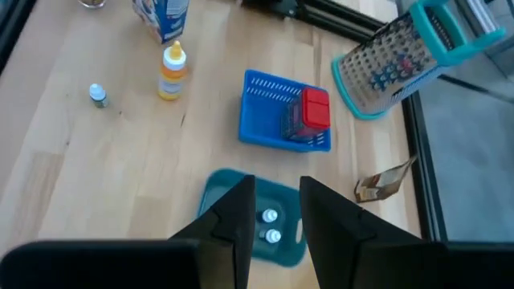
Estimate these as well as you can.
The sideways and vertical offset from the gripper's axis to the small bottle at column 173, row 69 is 5 inches to the left and 1 inch up.
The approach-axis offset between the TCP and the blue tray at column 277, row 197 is 10 inches.
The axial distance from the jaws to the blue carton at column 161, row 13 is 12 inches.
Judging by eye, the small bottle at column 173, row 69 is 13 inches from the camera.
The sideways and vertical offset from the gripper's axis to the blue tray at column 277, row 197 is 1 inch to the right and 6 inches down.
